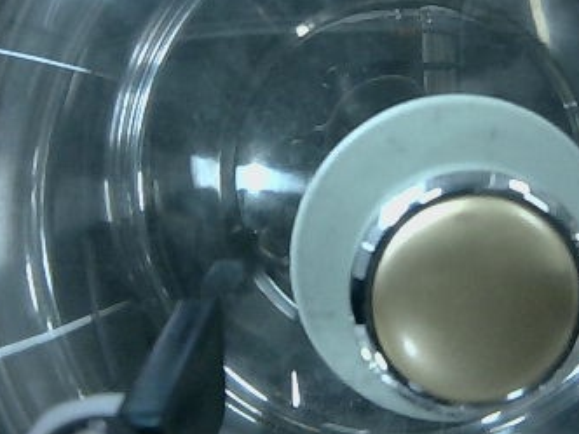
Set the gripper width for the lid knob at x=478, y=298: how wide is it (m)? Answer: 0.03 meters
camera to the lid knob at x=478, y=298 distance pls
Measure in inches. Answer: 5 inches
